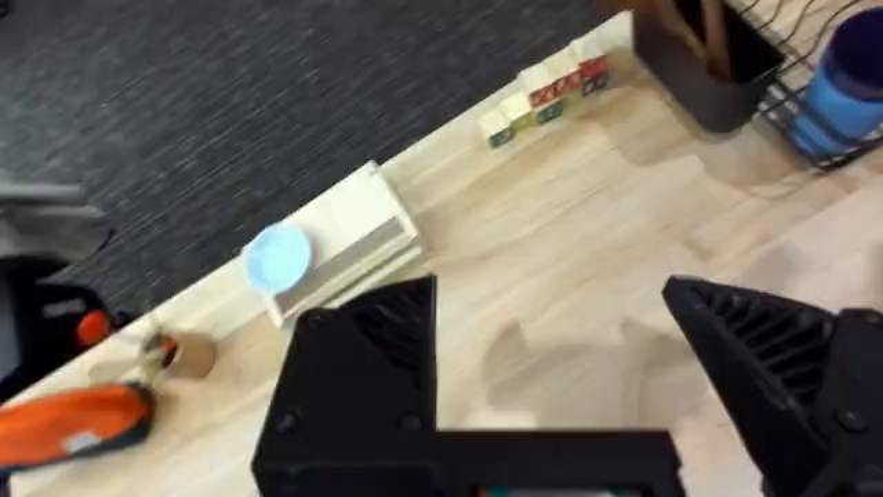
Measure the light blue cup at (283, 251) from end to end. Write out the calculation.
Real size ≈ 8.0 cm
Edge pixels: (250, 285), (303, 232)
Size in the image = sqrt((303 - 250)^2 + (285 - 232)^2) = 75 px
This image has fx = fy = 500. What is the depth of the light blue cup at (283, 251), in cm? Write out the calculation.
Distance from the camera = focal length * real size / size in the image = 500 * 8.0 / 75 = 53.3 cm
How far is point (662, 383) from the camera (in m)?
0.474
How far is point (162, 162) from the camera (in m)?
1.924
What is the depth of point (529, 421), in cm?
49.4
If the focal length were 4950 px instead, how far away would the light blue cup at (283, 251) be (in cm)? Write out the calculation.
Distance from the camera = focal length * real size / size in the image = 4950 * 8.0 / 75 = 528.0 cm
